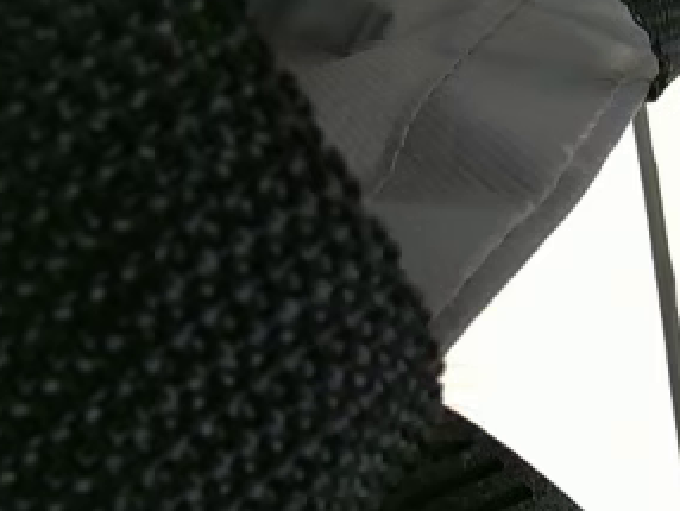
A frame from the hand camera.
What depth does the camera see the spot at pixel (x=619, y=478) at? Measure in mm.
The spot at pixel (x=619, y=478) sits about 468 mm away.

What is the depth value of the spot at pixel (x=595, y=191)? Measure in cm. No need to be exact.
About 50 cm.

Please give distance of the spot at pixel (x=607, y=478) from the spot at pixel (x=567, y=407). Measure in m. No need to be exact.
roughly 0.04 m

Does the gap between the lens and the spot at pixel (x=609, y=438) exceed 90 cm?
nope

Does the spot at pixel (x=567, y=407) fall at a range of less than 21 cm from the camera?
nope

